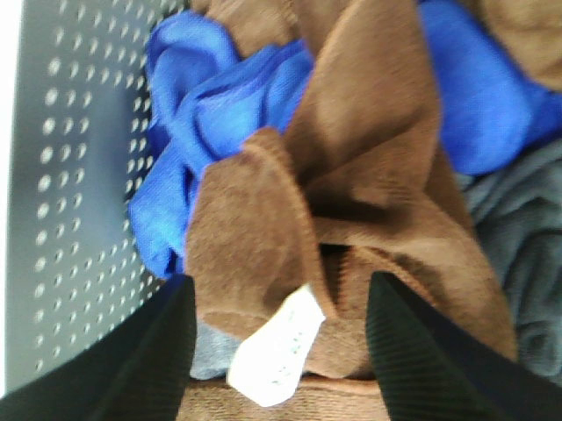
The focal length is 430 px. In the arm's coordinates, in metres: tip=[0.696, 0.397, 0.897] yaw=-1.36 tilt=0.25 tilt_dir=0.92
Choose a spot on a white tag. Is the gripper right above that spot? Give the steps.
White tag: at (280, 346)
Where the gripper would land: (282, 294)
Gap right in the picture ≈ 0.000 m
Gap up in the picture ≈ -0.014 m
Picture right, in the arm's axes = (cos(yaw), sin(yaw)) = (cos(-1.36), sin(-1.36)) = (0.209, -0.978)
Picture up, in the arm's axes = (-sin(yaw), cos(yaw)) = (0.978, 0.209)
Move = gap right · picture right + gap up · picture up = 0.000 · (0.209, -0.978) + (-0.014) · (0.978, 0.209) = (-0.014, -0.003) m
New position = tip + move = (0.696, 0.397) + (-0.014, -0.003) = (0.682, 0.394) m
Length of the move = √((-0.014)² + (-0.003)²) = 0.014 m
Lined up (within 0.02 m)? 0.014 < 0.02, so yes
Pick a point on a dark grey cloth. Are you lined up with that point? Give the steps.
Dark grey cloth: at (519, 246)
Where the gripper would land: (282, 294)
Gap right in the picture ≈ 0.095 m
Gap up in the picture ≈ -0.004 m
Picture right, in the arm's axes = (cos(yaw), sin(yaw)) = (cos(-1.36), sin(-1.36)) = (0.209, -0.978)
Picture up, in the arm's axes = (-sin(yaw), cos(yaw)) = (0.978, 0.209)
Move = gap right · picture right + gap up · picture up = 0.095 · (0.209, -0.978) + (-0.004) · (0.978, 0.209) = (0.016, -0.094) m
New position = tip + move = (0.696, 0.397) + (0.016, -0.094) = (0.712, 0.303) m
Length of the move = √(0.016² + (-0.094)²) = 0.095 m
Lined up (within 0.02 m)? 0.095 ≥ 0.02, so no
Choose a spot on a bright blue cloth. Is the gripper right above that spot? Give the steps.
Bright blue cloth: at (219, 97)
Where the gripper would land: (282, 294)
Gap right in the picture ≈ -0.035 m
Gap up in the picture ≈ 0.059 m
Picture right, in the arm's axes = (cos(yaw), sin(yaw)) = (cos(-1.36), sin(-1.36)) = (0.209, -0.978)
Picture up, in the arm's axes = (-sin(yaw), cos(yaw)) = (0.978, 0.209)
Move = gap right · picture right + gap up · picture up = -0.035 · (0.209, -0.978) + 0.059 · (0.978, 0.209) = (0.050, 0.047) m
New position = tip + move = (0.696, 0.397) + (0.050, 0.047) = (0.746, 0.444) m
Length of the move = √(0.050² + 0.047²) = 0.069 m
Lined up (within 0.02 m)? 0.069 ≥ 0.02, so no
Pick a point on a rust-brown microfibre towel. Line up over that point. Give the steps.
Rust-brown microfibre towel: at (369, 175)
Where the gripper would land: (282, 294)
Gap right in the picture ≈ 0.025 m
Gap up in the picture ≈ 0.031 m
Picture right, in the arm's axes = (cos(yaw), sin(yaw)) = (cos(-1.36), sin(-1.36)) = (0.209, -0.978)
Picture up, in the arm's axes = (-sin(yaw), cos(yaw)) = (0.978, 0.209)
Move = gap right · picture right + gap up · picture up = 0.025 · (0.209, -0.978) + 0.031 · (0.978, 0.209) = (0.036, -0.018) m
New position = tip + move = (0.696, 0.397) + (0.036, -0.018) = (0.732, 0.379) m
Length of the move = √(0.036² + (-0.018)²) = 0.040 m
Lined up already (within 0.02 m)? 0.040 ≥ 0.02, so no
